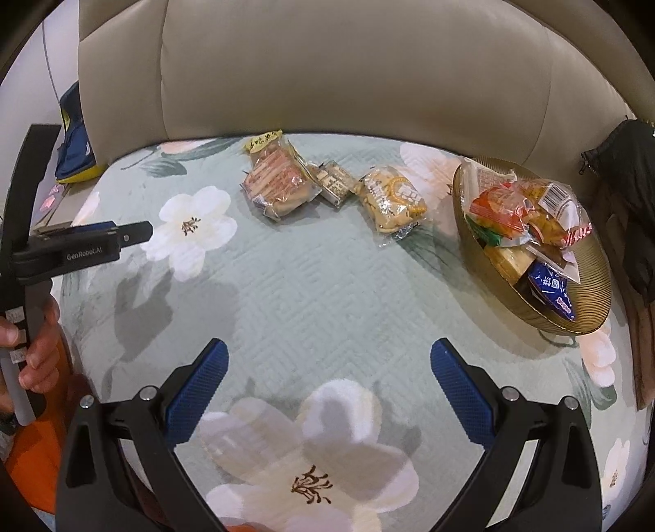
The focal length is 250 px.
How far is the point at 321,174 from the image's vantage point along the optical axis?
0.289 m

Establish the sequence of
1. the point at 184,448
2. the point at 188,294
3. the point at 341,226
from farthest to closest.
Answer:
the point at 341,226 → the point at 188,294 → the point at 184,448

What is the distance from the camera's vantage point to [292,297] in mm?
236

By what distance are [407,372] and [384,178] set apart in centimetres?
20.7

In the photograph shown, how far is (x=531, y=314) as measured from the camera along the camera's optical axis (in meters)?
0.166

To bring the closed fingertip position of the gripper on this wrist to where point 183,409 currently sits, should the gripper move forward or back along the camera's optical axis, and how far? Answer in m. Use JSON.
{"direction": "back", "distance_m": 0.062}

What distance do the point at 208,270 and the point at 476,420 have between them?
26.1 centimetres

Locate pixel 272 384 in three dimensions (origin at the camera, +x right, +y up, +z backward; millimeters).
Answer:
(-47, -96, -196)

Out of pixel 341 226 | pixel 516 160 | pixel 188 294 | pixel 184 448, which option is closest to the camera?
pixel 184 448

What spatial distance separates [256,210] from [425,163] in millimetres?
256

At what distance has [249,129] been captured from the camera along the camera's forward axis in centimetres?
35.4

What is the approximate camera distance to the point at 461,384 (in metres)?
0.082

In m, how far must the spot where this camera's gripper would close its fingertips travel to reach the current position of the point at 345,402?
0.096

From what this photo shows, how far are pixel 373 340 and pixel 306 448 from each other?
0.112 meters

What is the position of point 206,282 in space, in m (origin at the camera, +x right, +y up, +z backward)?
(-0.126, -0.011, -0.241)

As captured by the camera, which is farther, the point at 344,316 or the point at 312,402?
the point at 344,316

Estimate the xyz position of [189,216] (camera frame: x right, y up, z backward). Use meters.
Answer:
(-0.177, 0.071, -0.284)

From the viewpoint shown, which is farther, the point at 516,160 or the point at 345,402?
the point at 516,160

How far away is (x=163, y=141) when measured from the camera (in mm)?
371

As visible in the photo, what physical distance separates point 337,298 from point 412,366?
9.5 centimetres

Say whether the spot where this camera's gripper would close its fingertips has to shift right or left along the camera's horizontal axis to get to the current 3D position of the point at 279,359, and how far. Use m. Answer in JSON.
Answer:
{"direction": "left", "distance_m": 0.043}

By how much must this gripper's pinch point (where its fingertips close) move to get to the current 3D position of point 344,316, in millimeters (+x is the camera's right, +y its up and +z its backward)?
(14, -5, -100)

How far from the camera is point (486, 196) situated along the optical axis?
0.215 metres

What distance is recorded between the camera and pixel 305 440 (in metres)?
0.174

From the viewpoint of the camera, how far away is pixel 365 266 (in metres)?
0.256

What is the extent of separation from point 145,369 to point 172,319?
0.061 meters

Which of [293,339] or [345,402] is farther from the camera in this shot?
[293,339]
